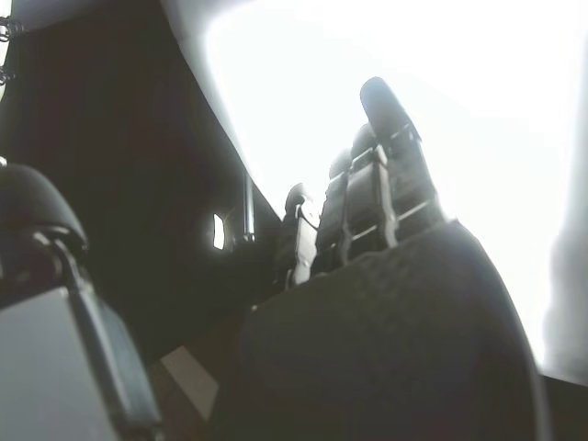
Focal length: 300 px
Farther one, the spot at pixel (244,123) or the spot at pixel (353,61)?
spot at pixel (244,123)
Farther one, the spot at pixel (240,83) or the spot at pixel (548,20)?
spot at pixel (240,83)
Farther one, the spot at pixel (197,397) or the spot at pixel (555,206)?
spot at pixel (197,397)
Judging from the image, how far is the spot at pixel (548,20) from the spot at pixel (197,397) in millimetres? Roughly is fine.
1969
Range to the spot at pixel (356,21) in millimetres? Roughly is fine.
373
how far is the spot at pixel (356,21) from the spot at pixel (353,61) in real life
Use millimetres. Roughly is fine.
45
